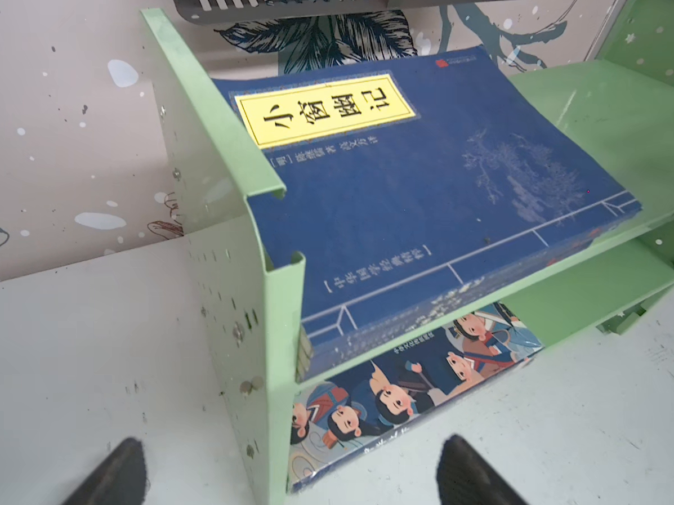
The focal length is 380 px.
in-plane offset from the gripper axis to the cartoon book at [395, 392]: 0.08 meters to the right, then 0.14 meters down.
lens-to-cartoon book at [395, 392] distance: 0.28 meters.
